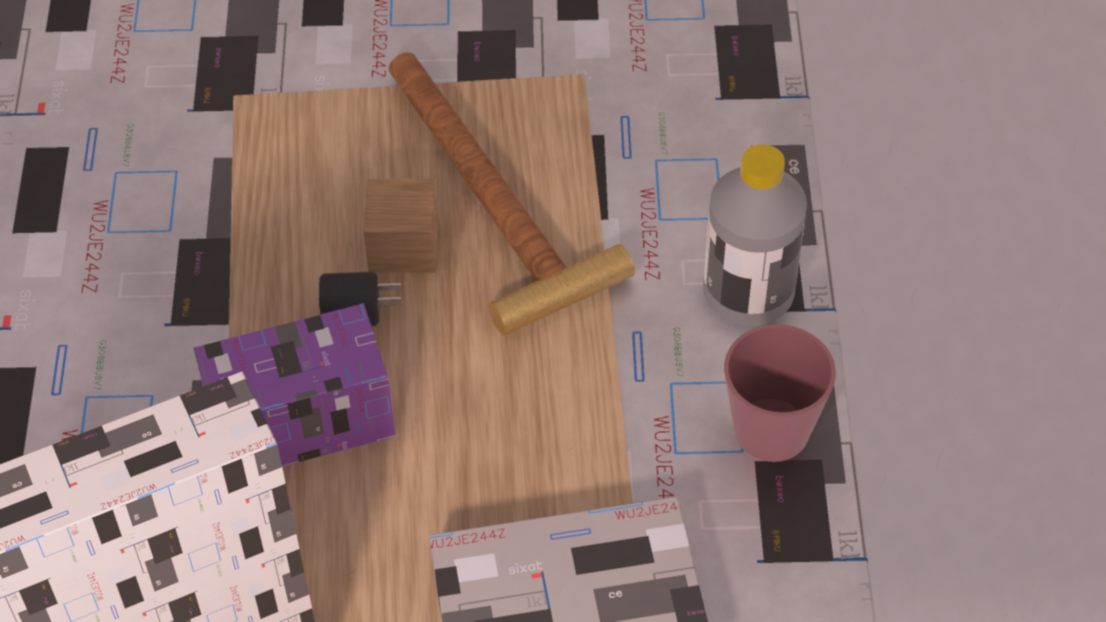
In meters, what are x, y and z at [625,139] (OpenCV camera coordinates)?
(0.057, -0.136, 1.666)

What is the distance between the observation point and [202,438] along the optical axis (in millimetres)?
1165

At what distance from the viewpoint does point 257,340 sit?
1.458m

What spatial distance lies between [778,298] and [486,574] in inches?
12.35

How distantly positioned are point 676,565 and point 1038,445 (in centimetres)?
128.2

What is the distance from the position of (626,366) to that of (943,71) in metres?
1.528

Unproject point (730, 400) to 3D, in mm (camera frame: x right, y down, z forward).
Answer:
(122, 62, 1452)

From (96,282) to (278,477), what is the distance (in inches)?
17.90

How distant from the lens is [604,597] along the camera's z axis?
1.380m

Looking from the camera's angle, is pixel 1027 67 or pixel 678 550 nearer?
pixel 678 550

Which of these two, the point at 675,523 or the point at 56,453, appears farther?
the point at 675,523

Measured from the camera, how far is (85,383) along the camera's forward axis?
60.33 inches

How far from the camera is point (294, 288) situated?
1580 millimetres

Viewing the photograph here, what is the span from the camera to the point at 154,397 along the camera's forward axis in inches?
60.01

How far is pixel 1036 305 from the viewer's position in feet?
8.841

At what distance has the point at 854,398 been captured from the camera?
261.2 cm
